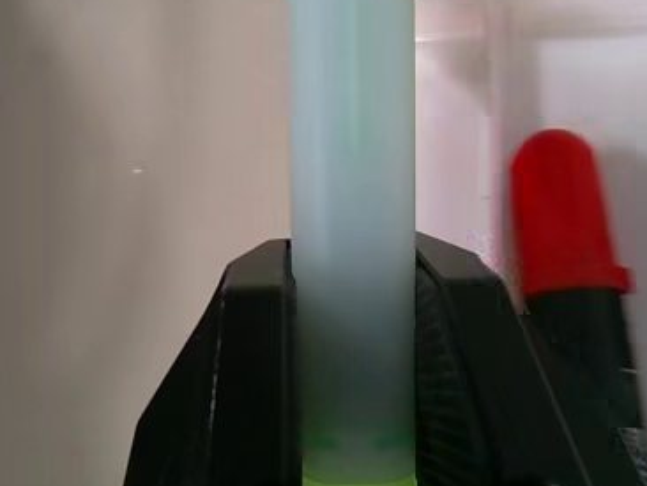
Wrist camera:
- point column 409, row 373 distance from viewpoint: 3.2 inches
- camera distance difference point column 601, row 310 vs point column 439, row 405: 2.0 inches
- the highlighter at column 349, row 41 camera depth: 3.1 inches
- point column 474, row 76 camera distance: 5.9 inches
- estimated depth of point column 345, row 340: 3.2 inches
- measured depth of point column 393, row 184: 3.2 inches
